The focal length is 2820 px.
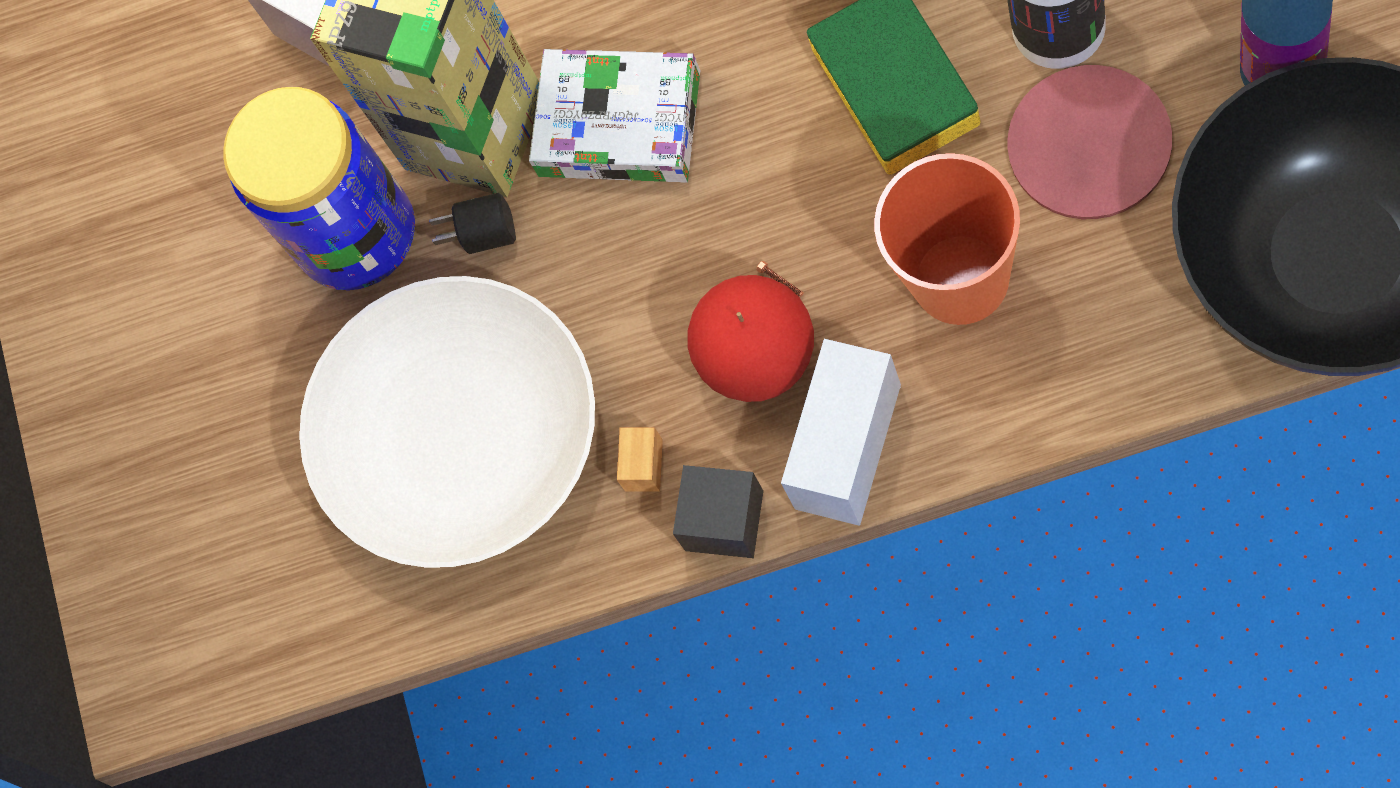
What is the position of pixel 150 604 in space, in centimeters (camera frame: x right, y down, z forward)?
(-32.1, 12.3, 164.9)

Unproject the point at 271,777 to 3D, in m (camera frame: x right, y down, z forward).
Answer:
(-0.303, 0.272, 1.999)

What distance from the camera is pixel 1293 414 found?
2462 millimetres

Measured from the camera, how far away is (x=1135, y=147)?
5.333ft

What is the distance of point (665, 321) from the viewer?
1647 mm

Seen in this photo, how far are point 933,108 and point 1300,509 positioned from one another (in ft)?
3.060

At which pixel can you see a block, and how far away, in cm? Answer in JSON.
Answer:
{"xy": [639, 459], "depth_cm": 159.7}

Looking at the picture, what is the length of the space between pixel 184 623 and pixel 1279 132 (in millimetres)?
688

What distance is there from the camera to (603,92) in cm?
166.7

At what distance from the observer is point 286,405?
1.672 metres

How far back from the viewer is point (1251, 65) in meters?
1.590

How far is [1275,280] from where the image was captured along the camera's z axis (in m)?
1.588

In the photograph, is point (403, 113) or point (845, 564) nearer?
point (403, 113)

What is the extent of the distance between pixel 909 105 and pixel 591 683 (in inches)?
38.88

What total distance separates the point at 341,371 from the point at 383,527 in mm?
97

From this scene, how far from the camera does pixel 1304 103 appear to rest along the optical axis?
1.582 metres

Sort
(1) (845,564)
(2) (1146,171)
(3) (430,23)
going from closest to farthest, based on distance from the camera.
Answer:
(3) (430,23)
(2) (1146,171)
(1) (845,564)

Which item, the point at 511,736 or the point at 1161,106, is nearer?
the point at 1161,106
